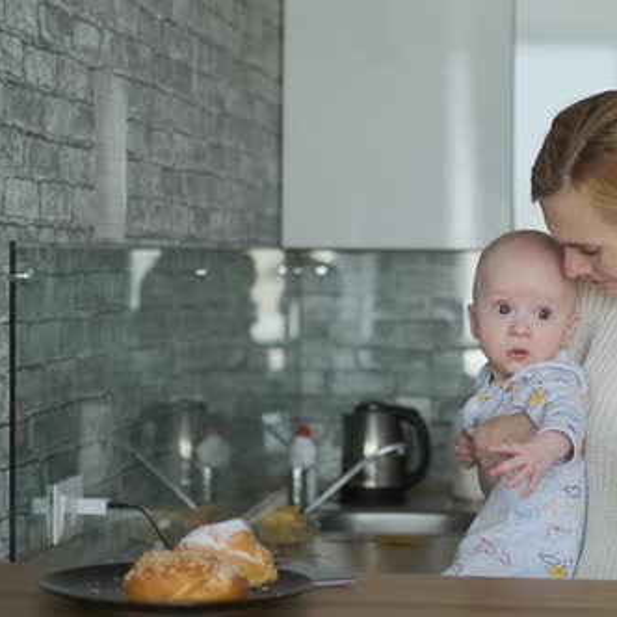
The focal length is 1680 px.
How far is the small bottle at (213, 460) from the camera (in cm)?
329.0
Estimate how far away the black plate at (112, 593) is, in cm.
149.1
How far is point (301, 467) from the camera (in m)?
3.824
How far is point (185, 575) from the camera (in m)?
1.430
